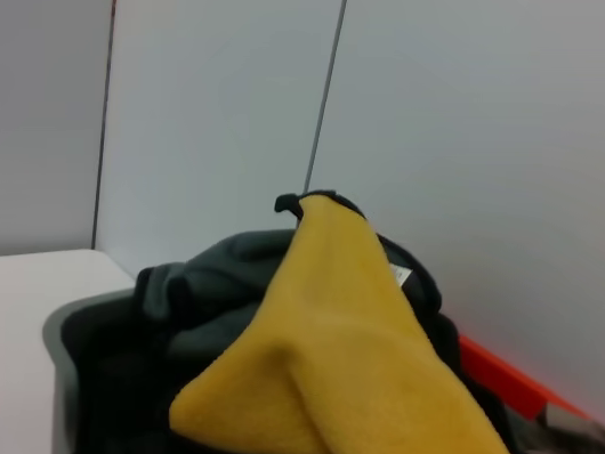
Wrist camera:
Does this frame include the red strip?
Yep
